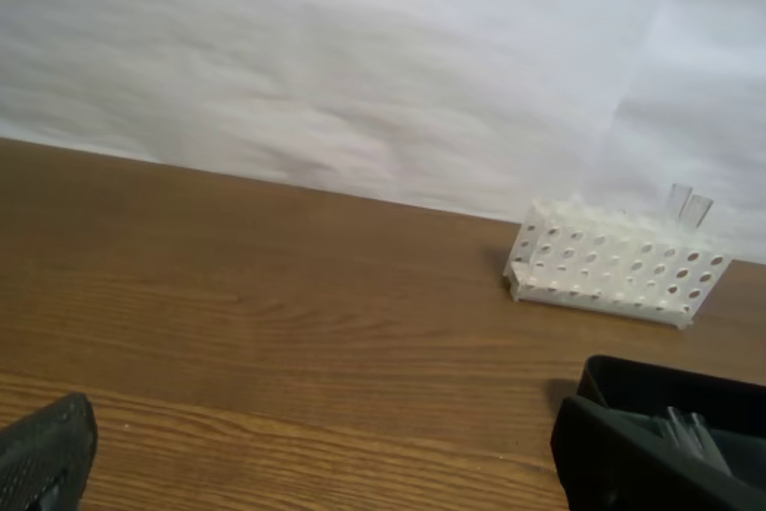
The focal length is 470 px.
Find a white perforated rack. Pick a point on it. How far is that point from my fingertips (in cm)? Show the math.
Where the fingertips would meet: pixel (321, 425), depth ≈ 9.6 cm
White perforated rack: pixel (607, 262), depth ≈ 44.8 cm
Ahead = object depth − fingertip depth = 44.8 − 9.6 = 35.2 cm
Right of the fingertips ≈ 27.5 cm
Down from the fingertips ≈ -2.5 cm
Straight-line distance = √(ahead² + right² + down²) = √(35.2² + 27.5² + (-2.5)²) = 44.7 cm
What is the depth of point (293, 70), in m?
0.549
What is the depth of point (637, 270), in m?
0.449
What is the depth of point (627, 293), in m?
0.462
